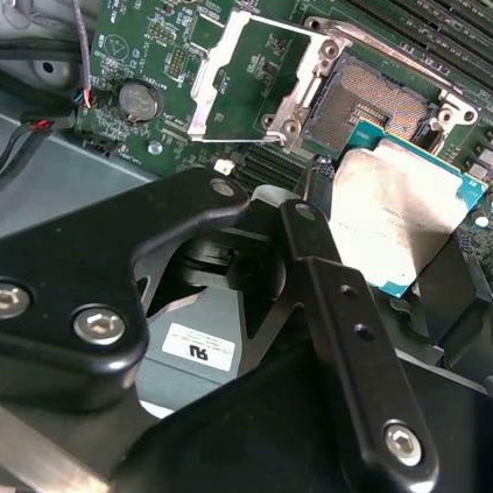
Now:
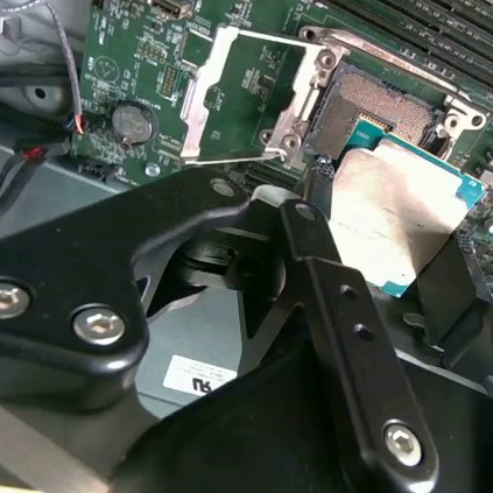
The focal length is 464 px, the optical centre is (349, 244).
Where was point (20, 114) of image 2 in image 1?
[26, 87]
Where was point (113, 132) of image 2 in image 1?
[119, 109]
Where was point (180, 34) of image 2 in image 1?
[190, 17]
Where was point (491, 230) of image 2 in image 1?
[477, 222]
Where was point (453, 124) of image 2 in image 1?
[447, 118]
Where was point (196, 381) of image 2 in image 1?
[193, 348]
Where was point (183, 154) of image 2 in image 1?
[190, 131]
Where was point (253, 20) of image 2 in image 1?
[262, 8]
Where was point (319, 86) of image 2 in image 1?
[321, 75]
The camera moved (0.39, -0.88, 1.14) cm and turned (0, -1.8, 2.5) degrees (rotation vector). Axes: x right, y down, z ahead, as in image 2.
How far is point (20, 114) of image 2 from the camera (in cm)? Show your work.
Same point in image 1: (26, 87)
Lens distortion: too large to triangulate
Depth ≈ 25.6 cm
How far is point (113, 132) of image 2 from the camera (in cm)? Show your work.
Same point in image 1: (119, 109)
Lens distortion: small
Corrected for the turn = (119, 109) rotated by (0, 1.8, -2.5) degrees = (131, 121)
Shift in x = 131 − 113 = 18 px
Pixels from centre = 131 − 349 = -218 px
Depth = (focal length × move right − pixels from centre × move ahead) / shift = (464 × 0.39 − (-218) × 1.14) / 18 = (180.96 − (-248.52)) / 18 = 429.48 / 18 = 23.9 cm
